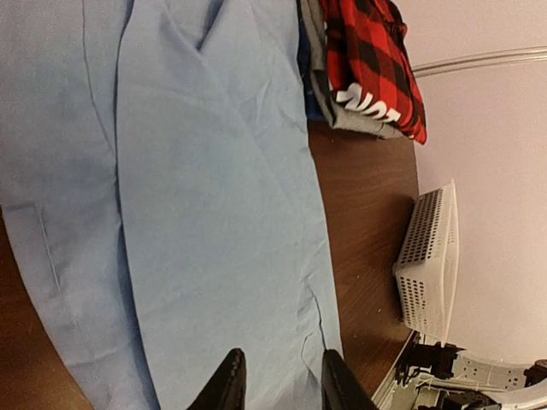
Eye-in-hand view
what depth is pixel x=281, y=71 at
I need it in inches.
9.6 inches

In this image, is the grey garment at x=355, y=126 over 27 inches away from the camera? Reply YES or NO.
NO

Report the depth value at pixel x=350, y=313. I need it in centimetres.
37.3 centimetres

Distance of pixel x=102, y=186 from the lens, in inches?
5.2 inches

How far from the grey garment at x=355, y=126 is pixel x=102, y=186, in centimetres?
24.7 centimetres

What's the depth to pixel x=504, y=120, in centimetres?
60.1 centimetres

